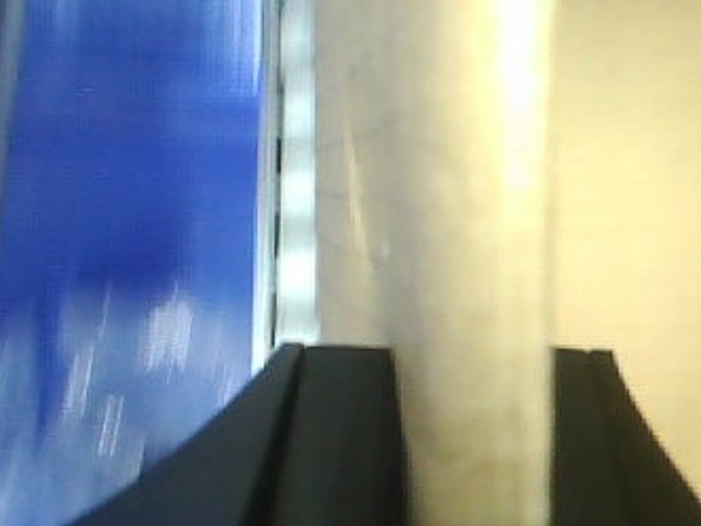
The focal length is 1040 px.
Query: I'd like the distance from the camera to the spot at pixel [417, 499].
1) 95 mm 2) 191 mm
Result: 1) 95 mm
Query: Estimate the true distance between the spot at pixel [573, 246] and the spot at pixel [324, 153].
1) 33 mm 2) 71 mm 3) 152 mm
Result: 3) 152 mm
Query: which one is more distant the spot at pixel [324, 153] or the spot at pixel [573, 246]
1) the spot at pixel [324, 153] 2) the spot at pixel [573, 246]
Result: 2) the spot at pixel [573, 246]
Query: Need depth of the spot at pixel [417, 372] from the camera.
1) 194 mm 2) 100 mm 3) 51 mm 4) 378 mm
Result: 2) 100 mm
